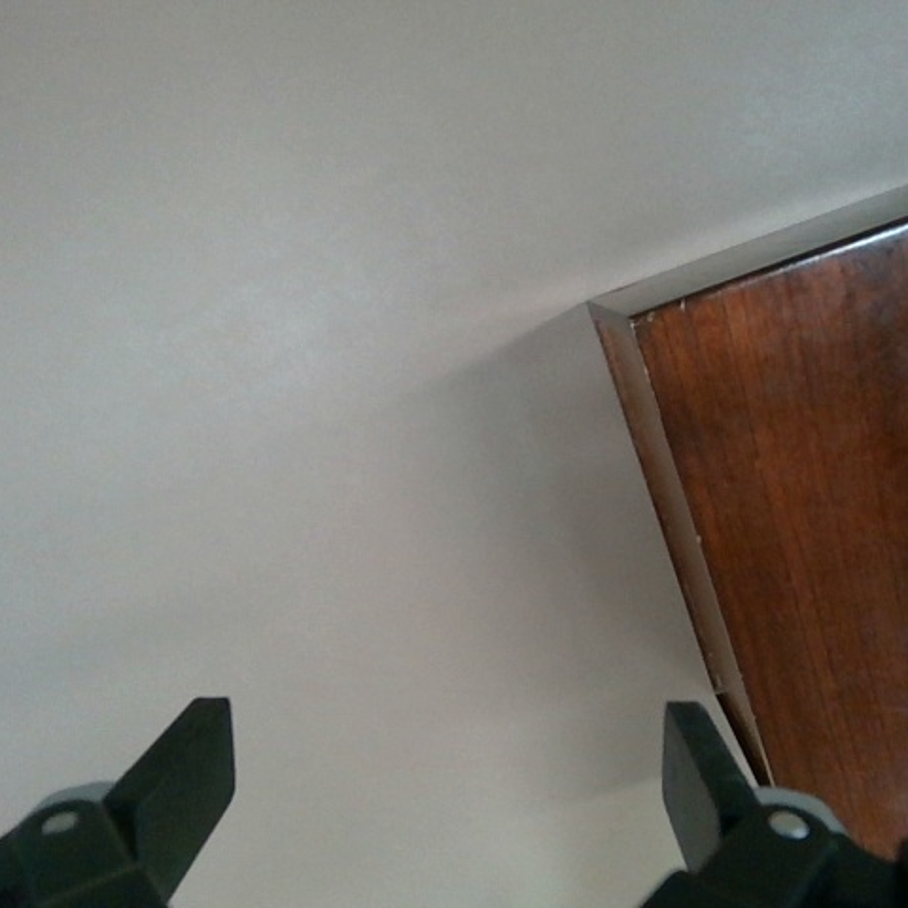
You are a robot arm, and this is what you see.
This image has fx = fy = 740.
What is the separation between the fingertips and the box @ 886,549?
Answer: 11.0 inches.
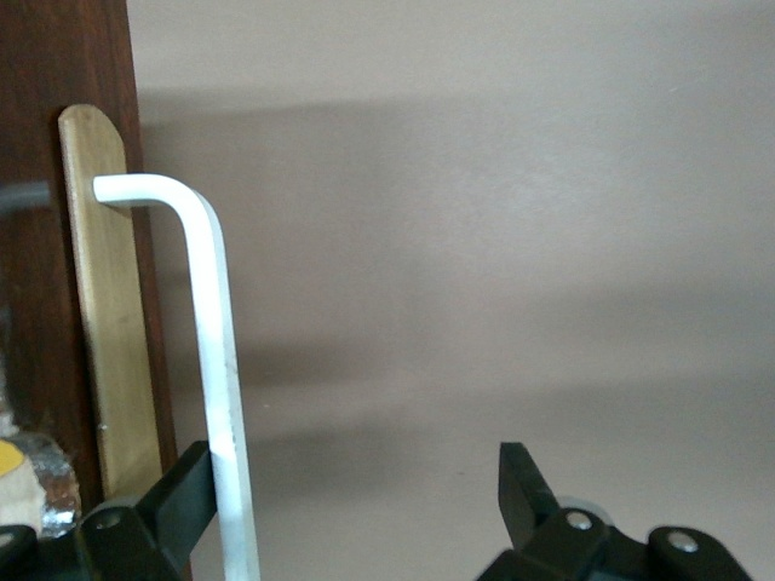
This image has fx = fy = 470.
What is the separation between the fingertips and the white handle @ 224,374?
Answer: 2.4 inches.
